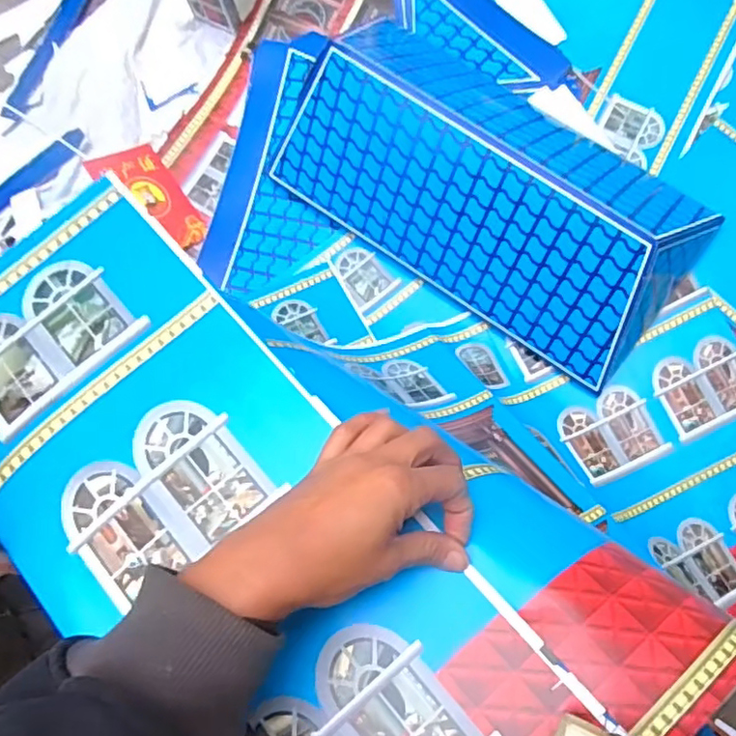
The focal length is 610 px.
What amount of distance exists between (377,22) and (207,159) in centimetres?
30.2

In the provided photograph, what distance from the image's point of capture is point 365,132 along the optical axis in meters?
0.793

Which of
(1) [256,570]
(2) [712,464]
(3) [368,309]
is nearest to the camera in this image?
(1) [256,570]

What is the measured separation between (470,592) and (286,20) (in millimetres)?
892

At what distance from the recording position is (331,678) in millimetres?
325

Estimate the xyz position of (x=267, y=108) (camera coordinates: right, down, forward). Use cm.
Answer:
(-13.3, -34.8, 93.2)

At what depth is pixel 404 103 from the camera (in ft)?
2.471

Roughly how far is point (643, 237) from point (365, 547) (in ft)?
1.697

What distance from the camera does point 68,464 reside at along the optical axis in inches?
16.02

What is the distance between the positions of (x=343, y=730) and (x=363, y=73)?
69.9cm

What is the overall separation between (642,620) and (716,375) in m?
0.526

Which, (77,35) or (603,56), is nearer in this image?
(603,56)

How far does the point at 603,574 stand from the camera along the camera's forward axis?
330mm

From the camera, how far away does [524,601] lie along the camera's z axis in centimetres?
32.1

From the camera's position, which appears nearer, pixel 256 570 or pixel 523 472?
pixel 256 570

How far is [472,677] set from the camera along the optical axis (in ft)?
1.015

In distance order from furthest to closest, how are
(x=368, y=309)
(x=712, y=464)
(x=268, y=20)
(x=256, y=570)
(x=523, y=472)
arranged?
(x=268, y=20) → (x=368, y=309) → (x=712, y=464) → (x=523, y=472) → (x=256, y=570)

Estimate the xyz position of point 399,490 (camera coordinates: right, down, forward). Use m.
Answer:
(0.017, 0.063, 0.301)

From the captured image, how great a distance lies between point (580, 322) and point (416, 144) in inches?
11.05

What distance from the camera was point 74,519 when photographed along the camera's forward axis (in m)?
0.389

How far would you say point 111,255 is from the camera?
0.461 m

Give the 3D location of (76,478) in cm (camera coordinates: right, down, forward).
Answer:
(-18.2, 7.3, 40.1)

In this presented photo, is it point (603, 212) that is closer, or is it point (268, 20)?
point (603, 212)
